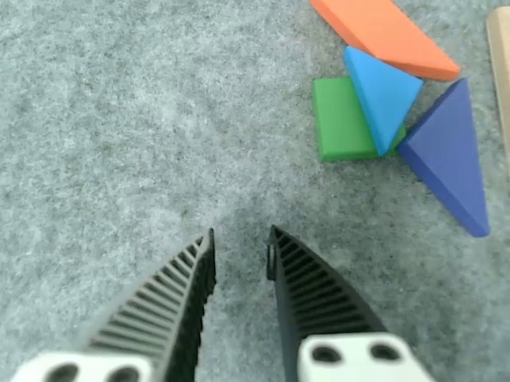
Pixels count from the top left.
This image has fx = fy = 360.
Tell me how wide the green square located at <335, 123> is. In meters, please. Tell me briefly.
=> Just about 0.019 m.
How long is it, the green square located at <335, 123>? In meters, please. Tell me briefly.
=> close to 0.034 m
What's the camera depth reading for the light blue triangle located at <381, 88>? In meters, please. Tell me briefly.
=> Around 0.137 m.
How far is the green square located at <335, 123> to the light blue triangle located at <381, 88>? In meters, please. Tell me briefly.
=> Just about 0.021 m.
